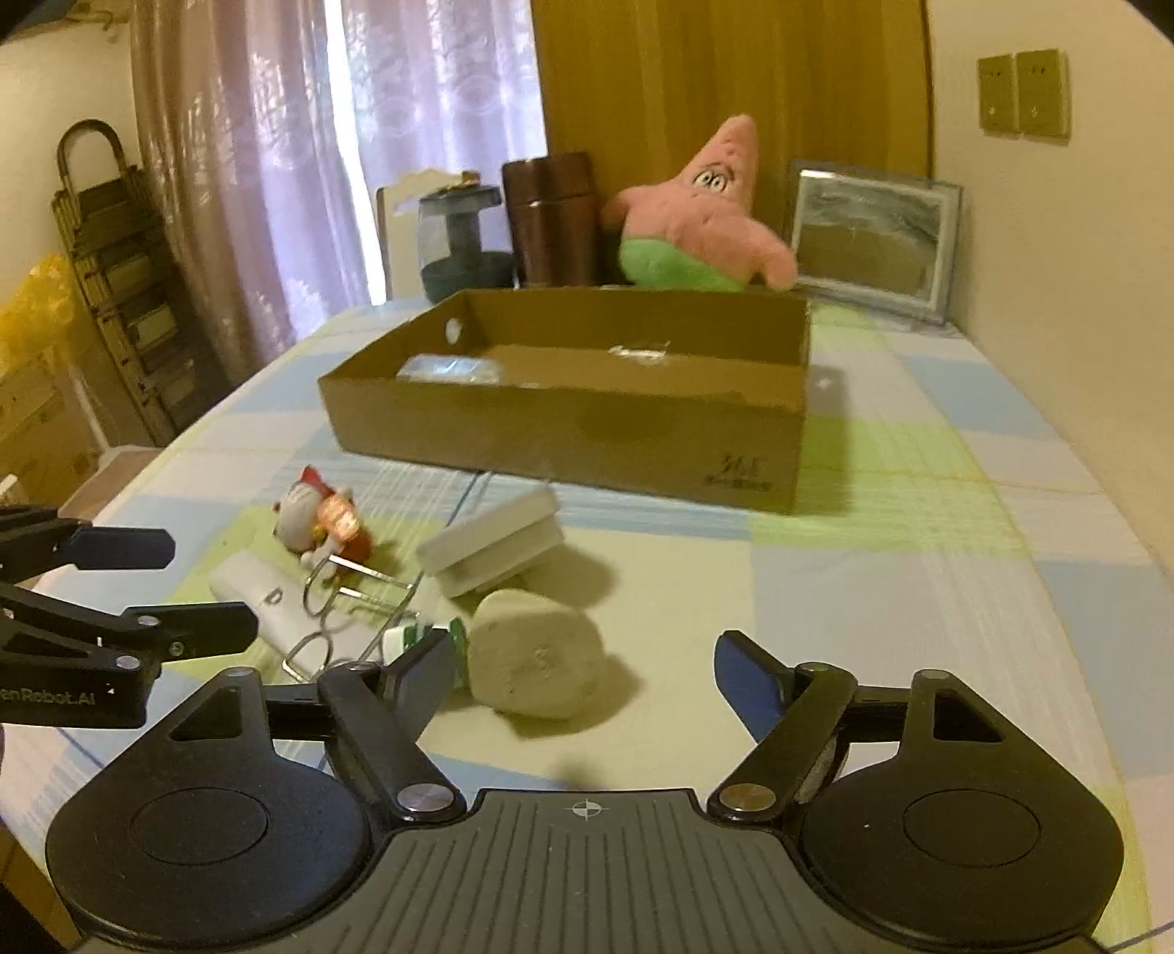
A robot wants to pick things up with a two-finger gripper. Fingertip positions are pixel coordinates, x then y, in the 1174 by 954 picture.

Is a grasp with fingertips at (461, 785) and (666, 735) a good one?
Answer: No

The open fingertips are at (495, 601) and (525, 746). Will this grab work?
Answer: No

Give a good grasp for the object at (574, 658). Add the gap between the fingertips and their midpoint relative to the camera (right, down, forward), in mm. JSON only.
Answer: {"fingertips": [[447, 699], [629, 651]], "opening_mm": 73, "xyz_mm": [-19, 65, 205]}

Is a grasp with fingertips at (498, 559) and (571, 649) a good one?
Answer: No

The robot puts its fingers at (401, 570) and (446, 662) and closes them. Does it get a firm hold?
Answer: No

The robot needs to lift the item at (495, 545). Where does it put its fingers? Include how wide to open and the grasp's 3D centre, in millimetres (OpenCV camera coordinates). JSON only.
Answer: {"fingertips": [[418, 605], [577, 529]], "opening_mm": 81, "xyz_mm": [-38, 26, 241]}

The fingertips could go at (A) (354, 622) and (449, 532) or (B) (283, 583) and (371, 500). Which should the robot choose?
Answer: B

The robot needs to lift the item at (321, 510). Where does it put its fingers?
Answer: [[280, 577], [365, 501]]

